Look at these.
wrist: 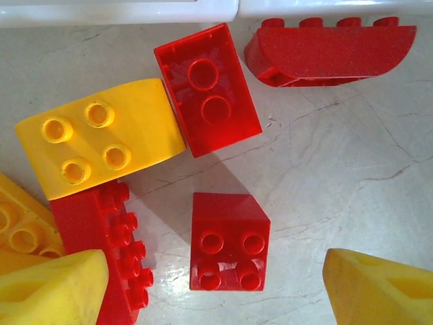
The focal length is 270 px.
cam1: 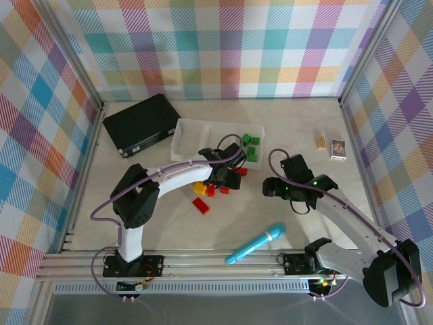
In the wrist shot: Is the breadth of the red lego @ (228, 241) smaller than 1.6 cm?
no
